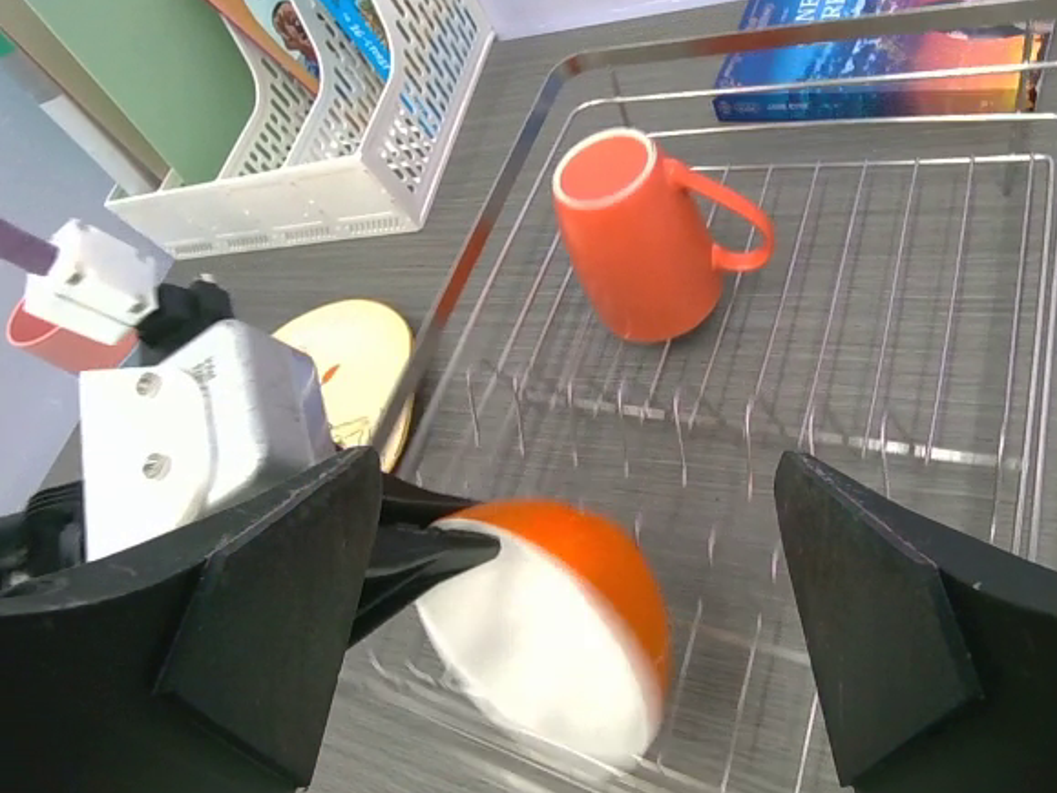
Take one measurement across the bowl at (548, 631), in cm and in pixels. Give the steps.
Actual size ≈ 9.3 cm
Edges: (521, 730), (578, 510)
Size in pixels = sqrt((578 - 521)^2 + (730 - 510)^2) = 227 px
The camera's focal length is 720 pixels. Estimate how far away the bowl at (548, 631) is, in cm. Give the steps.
Distance = focal length * actual size / size in pixels = 720 * 9.3 / 227 = 29.5 cm
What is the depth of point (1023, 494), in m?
0.343
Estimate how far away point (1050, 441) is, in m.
0.349
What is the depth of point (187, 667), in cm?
8.0
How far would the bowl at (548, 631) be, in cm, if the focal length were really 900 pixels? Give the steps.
Distance = focal length * actual size / size in pixels = 900 * 9.3 / 227 = 36.9 cm
